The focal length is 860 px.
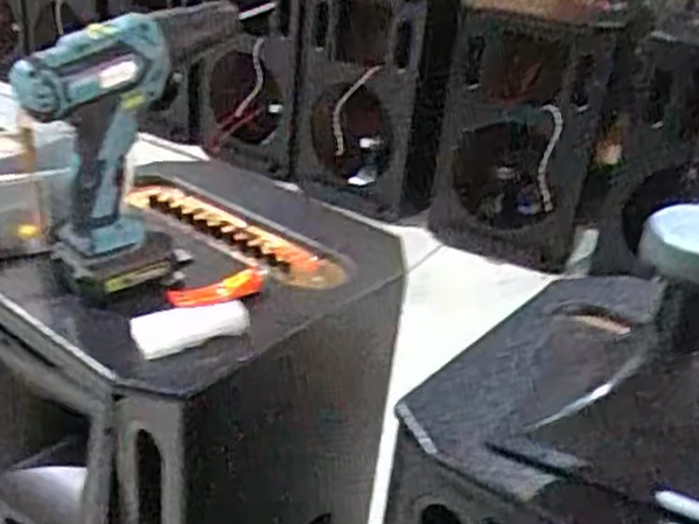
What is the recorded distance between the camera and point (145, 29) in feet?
2.122

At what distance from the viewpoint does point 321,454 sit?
0.821 meters

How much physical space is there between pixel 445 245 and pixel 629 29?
0.614m

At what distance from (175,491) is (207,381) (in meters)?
0.158

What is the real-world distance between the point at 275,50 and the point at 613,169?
31.73 inches

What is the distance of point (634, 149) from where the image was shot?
1.969 m

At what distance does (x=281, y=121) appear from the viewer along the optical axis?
215.5cm

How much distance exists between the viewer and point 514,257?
2.132 meters

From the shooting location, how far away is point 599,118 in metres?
1.940

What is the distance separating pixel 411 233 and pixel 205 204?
4.392ft

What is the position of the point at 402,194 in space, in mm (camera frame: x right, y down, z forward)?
(131, -170, 2179)

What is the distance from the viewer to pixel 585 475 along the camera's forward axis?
56.3 centimetres

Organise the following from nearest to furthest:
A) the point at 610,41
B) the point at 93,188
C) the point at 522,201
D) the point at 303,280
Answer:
the point at 93,188
the point at 303,280
the point at 610,41
the point at 522,201

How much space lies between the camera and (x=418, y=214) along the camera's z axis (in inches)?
85.13

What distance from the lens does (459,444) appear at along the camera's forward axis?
0.582 m

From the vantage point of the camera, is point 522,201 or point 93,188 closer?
point 93,188

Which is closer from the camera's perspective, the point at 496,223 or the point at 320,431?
the point at 320,431

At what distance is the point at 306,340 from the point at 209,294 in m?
0.089

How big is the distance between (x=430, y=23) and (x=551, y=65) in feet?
0.932

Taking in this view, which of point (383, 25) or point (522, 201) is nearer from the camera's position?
point (383, 25)

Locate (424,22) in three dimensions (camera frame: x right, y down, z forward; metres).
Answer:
(0.165, -0.533, 1.936)

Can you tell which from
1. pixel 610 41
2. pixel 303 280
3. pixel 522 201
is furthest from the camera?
pixel 522 201

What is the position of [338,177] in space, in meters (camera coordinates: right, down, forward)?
(-0.028, -0.218, 2.226)
